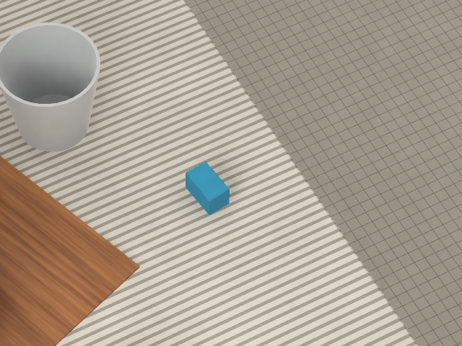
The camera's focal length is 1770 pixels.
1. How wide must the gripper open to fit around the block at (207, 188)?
0.03 meters
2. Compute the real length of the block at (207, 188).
0.04 meters
